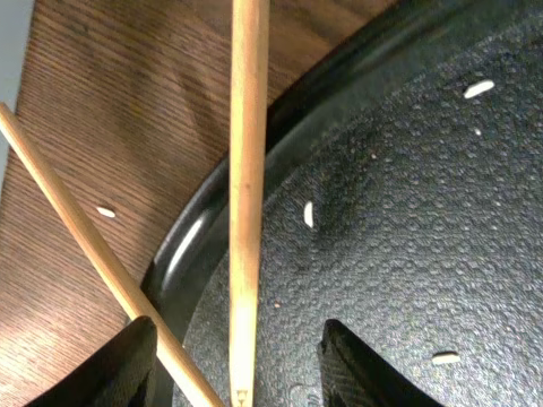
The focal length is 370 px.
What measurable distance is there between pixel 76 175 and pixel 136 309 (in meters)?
0.054

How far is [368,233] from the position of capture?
0.109 m

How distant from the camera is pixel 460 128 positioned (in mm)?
98

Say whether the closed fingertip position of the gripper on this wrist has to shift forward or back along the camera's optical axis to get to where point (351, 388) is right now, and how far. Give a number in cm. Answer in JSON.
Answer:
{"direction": "back", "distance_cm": 2.2}

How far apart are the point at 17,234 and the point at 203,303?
0.080 meters

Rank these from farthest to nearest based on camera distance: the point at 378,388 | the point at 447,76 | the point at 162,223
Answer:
the point at 162,223
the point at 447,76
the point at 378,388

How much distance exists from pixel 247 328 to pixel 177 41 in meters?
0.084

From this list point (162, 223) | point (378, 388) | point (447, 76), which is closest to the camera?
point (378, 388)

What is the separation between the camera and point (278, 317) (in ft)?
0.400

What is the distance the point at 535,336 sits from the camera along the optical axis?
0.111 m

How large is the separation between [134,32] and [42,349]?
0.136 metres

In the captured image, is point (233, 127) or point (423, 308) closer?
point (233, 127)

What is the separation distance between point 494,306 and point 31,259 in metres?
0.161

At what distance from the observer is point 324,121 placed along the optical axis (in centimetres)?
9.1

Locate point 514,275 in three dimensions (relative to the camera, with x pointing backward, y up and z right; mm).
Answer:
(-107, -20, 66)

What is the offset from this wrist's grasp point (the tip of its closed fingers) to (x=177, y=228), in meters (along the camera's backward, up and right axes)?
(-0.007, 0.027, -0.017)

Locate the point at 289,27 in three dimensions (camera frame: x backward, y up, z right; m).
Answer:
(-0.100, 0.048, 0.005)

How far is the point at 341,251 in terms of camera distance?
11.2cm

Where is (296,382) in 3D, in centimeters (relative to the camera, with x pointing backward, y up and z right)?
(-12.8, -6.2, 0.9)

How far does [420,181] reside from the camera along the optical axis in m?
0.103

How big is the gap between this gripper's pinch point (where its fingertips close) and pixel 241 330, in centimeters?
0.5

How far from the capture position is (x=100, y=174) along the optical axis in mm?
121

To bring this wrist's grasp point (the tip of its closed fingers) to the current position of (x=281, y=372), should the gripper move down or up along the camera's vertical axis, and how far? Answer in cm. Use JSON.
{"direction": "down", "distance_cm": 2.4}

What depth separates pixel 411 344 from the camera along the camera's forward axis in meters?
0.118

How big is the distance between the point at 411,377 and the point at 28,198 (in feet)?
0.481

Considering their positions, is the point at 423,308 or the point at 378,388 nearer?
the point at 378,388

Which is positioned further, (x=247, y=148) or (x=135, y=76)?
(x=135, y=76)
